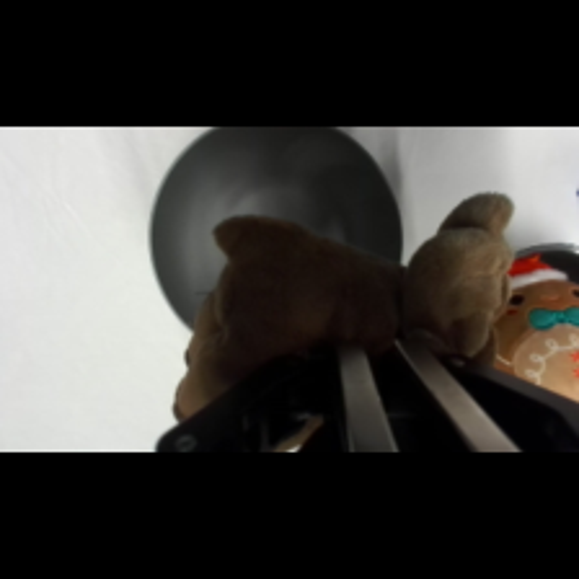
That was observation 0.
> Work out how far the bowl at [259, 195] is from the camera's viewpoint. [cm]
Roughly 26.1 cm
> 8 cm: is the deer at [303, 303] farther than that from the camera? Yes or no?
Yes
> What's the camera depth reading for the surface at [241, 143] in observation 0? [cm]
Roughly 23.2 cm
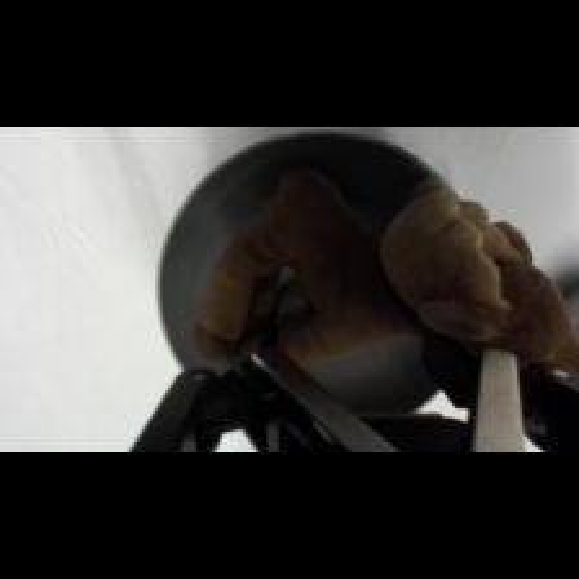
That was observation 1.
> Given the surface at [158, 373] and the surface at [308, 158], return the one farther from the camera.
The surface at [158, 373]
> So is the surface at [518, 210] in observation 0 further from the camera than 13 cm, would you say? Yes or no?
Yes
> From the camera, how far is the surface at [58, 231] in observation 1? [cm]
Roughly 22.2 cm
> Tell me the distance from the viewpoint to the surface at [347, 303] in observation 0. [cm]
Roughly 12.3 cm
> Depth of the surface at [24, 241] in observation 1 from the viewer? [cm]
Roughly 22.4 cm
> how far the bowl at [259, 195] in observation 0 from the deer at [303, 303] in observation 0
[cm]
Roughly 16.8 cm
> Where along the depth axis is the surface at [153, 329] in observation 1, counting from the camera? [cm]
Roughly 24.2 cm
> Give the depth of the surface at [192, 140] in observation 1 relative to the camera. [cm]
Roughly 20.3 cm
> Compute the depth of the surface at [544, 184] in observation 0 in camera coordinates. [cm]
Roughly 26.6 cm
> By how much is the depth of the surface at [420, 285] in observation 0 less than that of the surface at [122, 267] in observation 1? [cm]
10.8 cm
